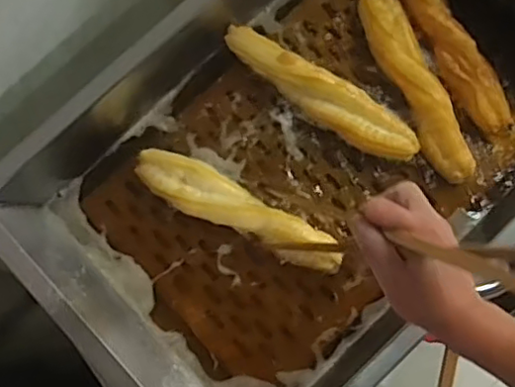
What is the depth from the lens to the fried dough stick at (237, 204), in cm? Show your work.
Edge pixels: (138, 155), (338, 269)
Real size across the view ≈ 28.0 cm
Apparent size = √((338 − 138)² + (269 − 155)²) = 230 px
Focal length ≈ 630 px
Depth = focal length × real size ÷ apparent size = 630 × 28.0 ÷ 230 = 76.7 cm
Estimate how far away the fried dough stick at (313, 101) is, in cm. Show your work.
Edge pixels: (225, 35), (417, 155)
Real size across the view ≈ 28.3 cm
Apparent size = √((417 − 225)² + (155 − 35)²) = 226 px
Depth = focal length × real size ÷ apparent size = 630 × 28.3 ÷ 226 = 78.9 cm
